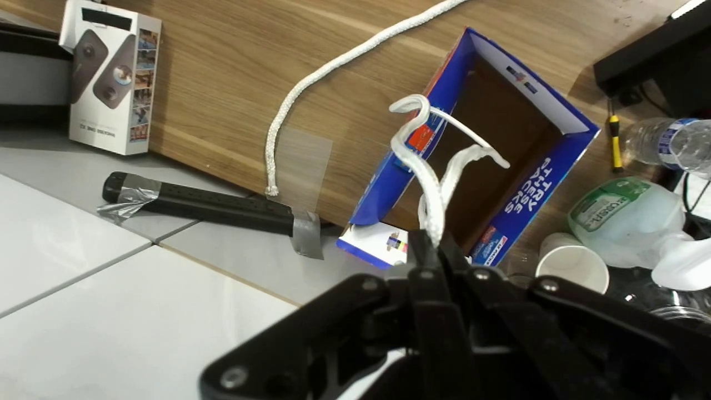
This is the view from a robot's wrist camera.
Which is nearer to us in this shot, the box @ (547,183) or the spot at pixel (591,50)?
box @ (547,183)

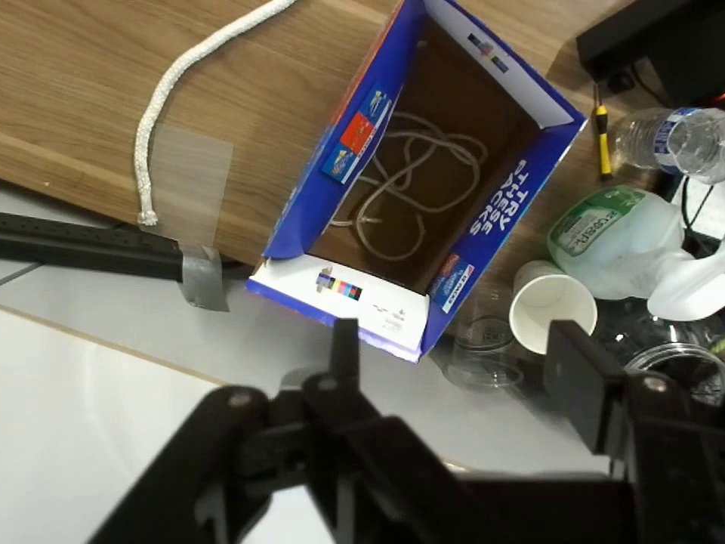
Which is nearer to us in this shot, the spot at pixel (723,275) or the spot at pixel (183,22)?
spot at pixel (723,275)

